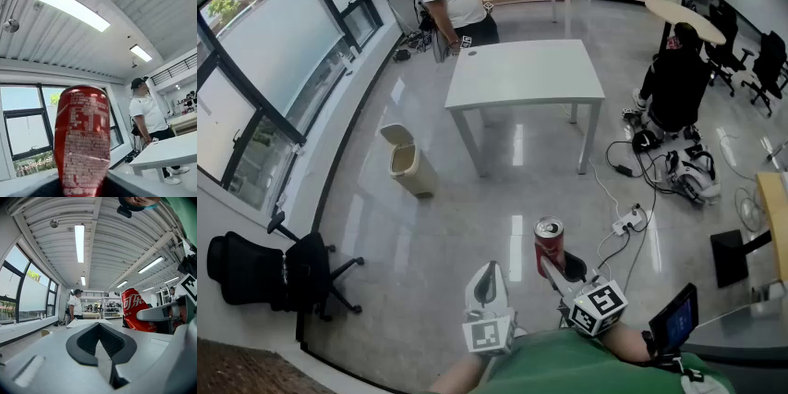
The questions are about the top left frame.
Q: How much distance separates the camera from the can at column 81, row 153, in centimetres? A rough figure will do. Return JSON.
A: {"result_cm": 9}
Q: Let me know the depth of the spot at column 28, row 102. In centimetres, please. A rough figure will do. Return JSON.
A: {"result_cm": 242}
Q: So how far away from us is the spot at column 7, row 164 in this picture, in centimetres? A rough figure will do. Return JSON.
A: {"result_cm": 142}
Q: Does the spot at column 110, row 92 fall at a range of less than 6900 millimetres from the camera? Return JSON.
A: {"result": true}
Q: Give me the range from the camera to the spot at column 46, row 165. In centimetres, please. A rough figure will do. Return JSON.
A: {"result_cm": 212}
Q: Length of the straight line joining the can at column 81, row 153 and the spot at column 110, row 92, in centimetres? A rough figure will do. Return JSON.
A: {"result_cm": 449}
